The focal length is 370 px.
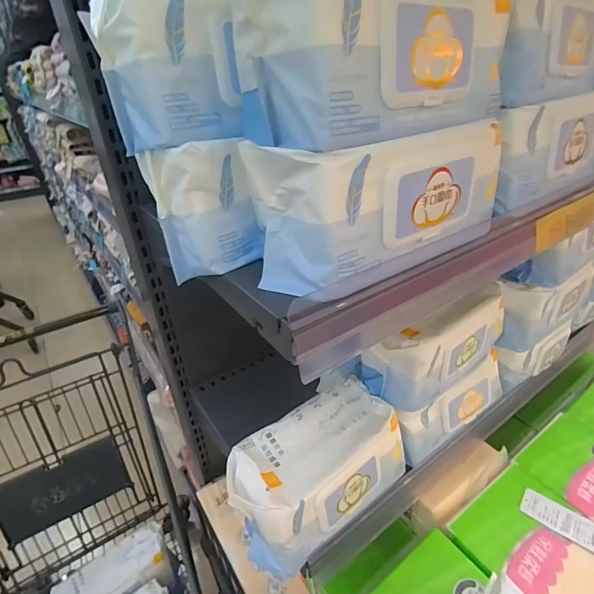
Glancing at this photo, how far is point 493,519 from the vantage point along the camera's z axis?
0.492 meters

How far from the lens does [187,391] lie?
65.5cm

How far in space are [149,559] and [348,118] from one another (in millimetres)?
886

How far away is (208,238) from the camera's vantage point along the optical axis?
298 mm

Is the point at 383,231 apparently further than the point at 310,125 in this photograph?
Yes

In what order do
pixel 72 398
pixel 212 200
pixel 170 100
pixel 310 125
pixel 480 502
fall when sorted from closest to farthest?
pixel 310 125, pixel 170 100, pixel 212 200, pixel 480 502, pixel 72 398

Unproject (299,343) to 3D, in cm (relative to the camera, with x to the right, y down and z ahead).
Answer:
(0.2, 3.1, 24.9)

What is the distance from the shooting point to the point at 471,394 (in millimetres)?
509

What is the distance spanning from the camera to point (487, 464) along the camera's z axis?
546 millimetres

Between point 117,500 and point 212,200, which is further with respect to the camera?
point 117,500

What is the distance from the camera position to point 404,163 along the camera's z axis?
0.805 ft

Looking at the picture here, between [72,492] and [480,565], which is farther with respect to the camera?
[72,492]

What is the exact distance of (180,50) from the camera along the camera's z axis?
0.827 feet

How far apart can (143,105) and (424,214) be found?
0.213 meters

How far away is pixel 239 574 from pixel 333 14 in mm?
741

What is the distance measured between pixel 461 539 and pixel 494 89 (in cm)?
50.7

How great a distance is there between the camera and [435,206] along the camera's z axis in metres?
0.276

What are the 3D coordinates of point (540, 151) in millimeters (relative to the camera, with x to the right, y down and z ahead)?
(225, -135, 346)

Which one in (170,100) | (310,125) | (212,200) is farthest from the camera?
(212,200)

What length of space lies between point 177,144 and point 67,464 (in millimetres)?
942

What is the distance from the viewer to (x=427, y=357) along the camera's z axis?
1.407 ft

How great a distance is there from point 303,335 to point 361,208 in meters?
0.092

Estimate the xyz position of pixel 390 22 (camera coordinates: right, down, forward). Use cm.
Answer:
(5.3, -15.5, 21.1)
